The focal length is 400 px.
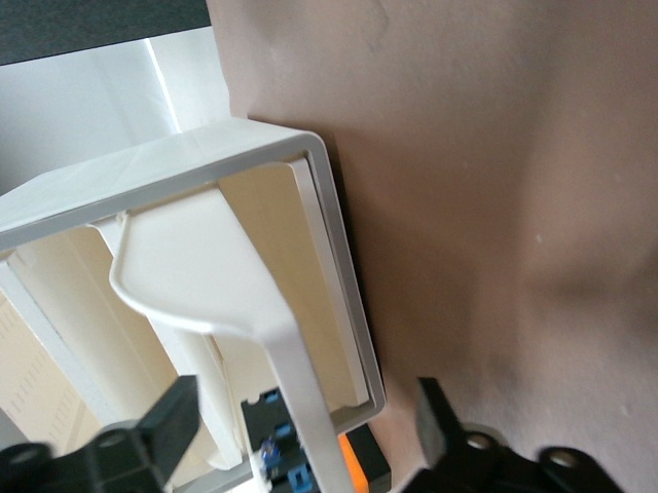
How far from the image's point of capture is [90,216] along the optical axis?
243 mm

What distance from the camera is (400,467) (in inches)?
17.05

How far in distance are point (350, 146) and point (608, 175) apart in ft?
0.589

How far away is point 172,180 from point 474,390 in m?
0.217

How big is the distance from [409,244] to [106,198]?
0.186m

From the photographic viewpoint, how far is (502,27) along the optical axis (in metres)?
0.119

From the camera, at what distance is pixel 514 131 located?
0.128 m

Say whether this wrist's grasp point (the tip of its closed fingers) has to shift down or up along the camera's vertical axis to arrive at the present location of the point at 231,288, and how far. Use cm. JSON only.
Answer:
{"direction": "up", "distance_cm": 4.9}

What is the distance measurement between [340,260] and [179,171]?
13.6 centimetres

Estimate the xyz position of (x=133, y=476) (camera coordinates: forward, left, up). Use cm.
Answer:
(8.8, 4.5, -5.0)

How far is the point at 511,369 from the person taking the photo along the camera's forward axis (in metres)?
0.174

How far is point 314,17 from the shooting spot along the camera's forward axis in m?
0.249

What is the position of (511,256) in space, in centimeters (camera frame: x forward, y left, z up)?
(15.0, -6.8, -0.2)

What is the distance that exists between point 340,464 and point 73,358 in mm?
225

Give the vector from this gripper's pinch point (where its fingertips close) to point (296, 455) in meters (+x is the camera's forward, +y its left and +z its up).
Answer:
(0.010, 0.005, -0.028)

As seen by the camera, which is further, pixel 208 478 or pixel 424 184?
pixel 208 478

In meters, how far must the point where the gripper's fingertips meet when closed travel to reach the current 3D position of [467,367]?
0.095

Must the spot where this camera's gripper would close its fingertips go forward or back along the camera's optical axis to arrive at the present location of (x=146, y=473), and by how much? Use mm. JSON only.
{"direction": "back", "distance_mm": 76}

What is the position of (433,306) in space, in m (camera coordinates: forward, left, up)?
(0.227, -0.058, -0.032)

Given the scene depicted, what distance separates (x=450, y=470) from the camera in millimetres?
93

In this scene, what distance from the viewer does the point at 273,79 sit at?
38.1 cm

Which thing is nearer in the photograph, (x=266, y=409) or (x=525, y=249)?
(x=525, y=249)

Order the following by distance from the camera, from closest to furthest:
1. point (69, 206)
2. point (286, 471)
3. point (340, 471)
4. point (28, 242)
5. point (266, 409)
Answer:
point (340, 471)
point (286, 471)
point (266, 409)
point (69, 206)
point (28, 242)

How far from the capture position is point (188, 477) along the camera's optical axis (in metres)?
0.373

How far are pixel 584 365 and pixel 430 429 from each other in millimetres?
57

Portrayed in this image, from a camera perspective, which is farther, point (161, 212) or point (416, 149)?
point (161, 212)

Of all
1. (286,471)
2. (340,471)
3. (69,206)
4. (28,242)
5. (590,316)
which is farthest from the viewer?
(28,242)
